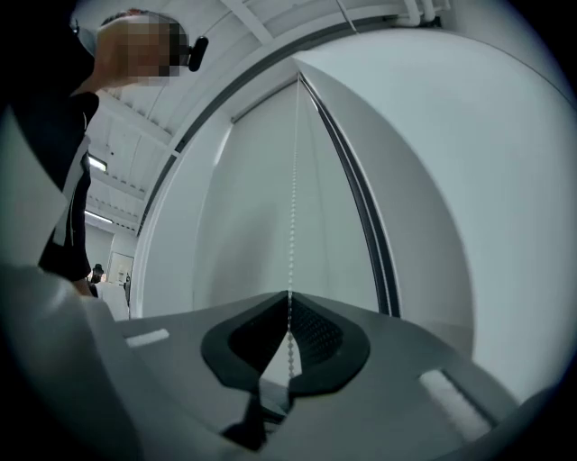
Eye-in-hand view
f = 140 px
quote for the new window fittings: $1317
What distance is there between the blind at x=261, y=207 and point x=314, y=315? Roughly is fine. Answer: 394 millimeters
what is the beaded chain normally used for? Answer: raising and lowering a blind
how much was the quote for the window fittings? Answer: the quote was $1317.
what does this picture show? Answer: a wide-angle view from a gripper with its dark jaws around a hanging beaded chain, with a person standing off to the left.
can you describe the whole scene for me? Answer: a gripper with dark jaws is reaching toward a beaded chain that hangs in front of a pale blind in a white-walled recess. on the left there's a person in dark clothes with their face blurred out, and someone else is further back. the ceiling is white with beams and strip lights.
